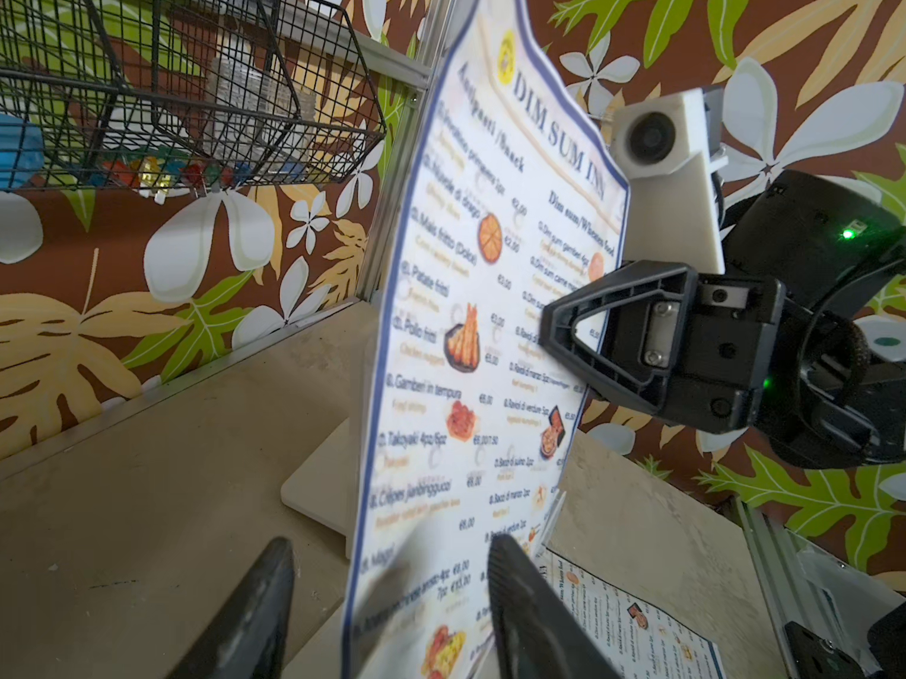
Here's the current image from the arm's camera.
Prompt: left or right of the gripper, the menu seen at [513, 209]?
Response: right

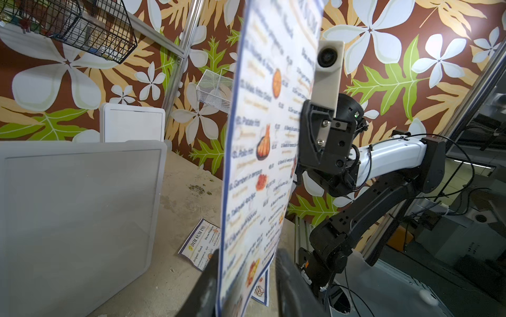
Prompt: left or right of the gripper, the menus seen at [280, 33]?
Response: right

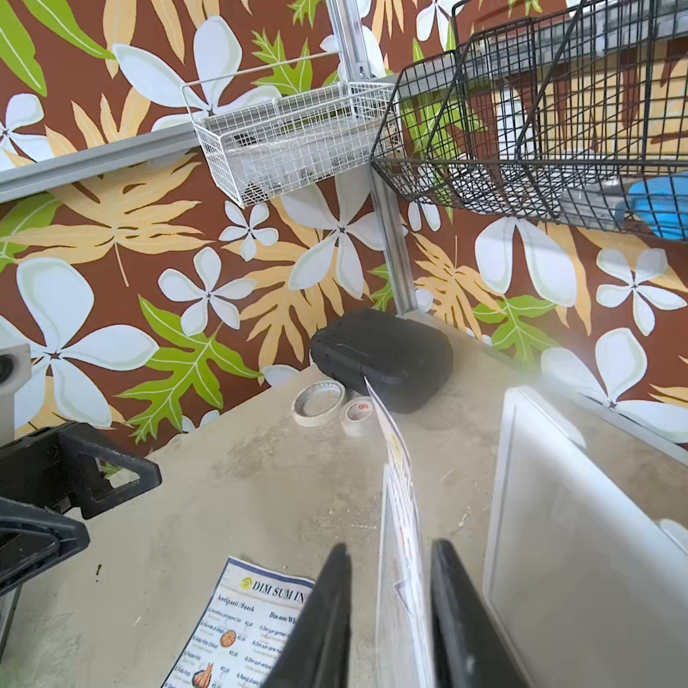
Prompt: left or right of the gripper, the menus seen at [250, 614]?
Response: left

